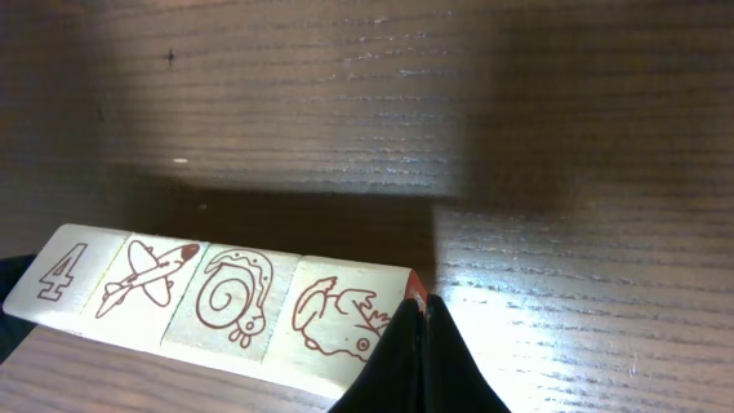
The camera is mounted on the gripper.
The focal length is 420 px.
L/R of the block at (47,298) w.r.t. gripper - Left.
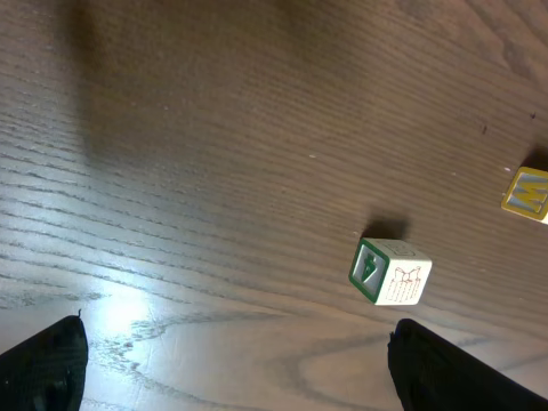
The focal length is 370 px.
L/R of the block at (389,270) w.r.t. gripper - Right.
